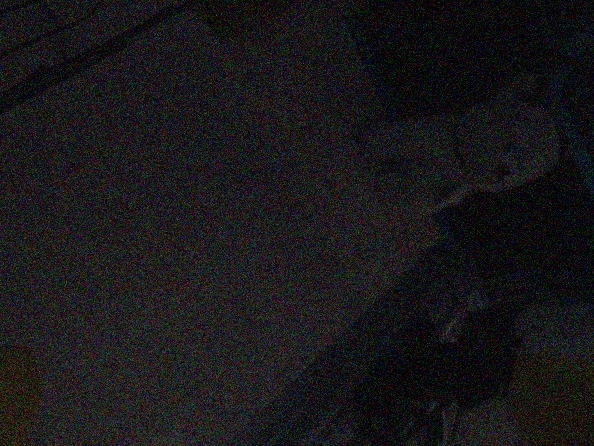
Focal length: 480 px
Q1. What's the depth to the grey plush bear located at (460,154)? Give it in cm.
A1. about 58.7 centimeters

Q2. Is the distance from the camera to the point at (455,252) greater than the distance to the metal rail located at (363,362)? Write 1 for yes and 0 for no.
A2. 1

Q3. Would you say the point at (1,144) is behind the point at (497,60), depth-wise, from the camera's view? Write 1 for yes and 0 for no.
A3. 0

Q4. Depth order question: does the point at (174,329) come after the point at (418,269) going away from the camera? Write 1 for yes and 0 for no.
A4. 0

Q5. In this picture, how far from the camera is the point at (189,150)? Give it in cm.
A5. about 42.6 centimeters

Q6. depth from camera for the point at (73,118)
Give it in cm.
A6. about 34.9 centimeters

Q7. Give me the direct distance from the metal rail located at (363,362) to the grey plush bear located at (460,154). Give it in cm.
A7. about 27.4 centimeters

